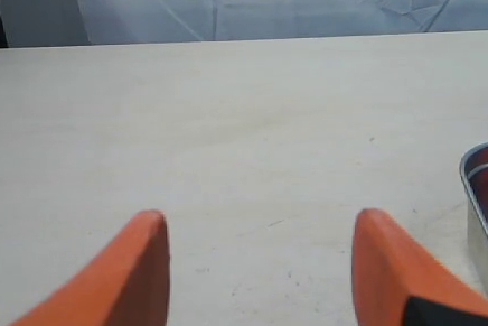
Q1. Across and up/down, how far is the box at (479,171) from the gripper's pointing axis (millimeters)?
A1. Move 148 mm right and 98 mm down.

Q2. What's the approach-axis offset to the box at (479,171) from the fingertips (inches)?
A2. Still 9 in.

